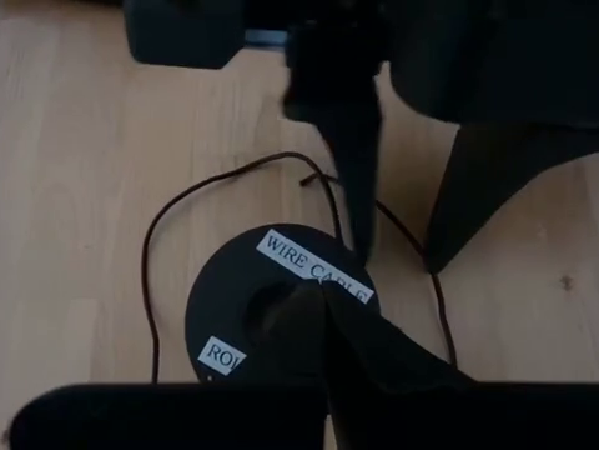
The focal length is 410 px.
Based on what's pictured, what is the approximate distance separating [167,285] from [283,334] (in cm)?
12.7

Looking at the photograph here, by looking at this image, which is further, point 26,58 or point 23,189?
point 26,58

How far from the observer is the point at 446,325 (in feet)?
0.543

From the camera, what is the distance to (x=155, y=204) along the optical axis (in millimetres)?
197

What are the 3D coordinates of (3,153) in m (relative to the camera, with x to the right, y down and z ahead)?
(-0.165, -0.040, 0.219)

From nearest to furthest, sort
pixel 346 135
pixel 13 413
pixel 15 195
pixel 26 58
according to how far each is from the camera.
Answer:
pixel 346 135, pixel 13 413, pixel 15 195, pixel 26 58

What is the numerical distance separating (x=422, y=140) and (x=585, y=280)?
0.290ft

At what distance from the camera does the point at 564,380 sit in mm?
156

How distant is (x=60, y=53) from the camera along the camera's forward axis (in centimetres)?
23.2

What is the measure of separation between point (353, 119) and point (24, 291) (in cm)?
18.0

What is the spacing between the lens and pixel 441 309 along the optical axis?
0.549ft

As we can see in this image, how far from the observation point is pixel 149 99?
0.705 feet

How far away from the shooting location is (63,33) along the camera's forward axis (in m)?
0.236

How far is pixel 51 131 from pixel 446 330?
22.4cm

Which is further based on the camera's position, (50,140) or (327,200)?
(50,140)

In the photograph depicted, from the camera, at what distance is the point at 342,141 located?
13.1 cm

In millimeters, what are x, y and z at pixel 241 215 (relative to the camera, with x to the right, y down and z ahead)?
(-27, -4, 190)
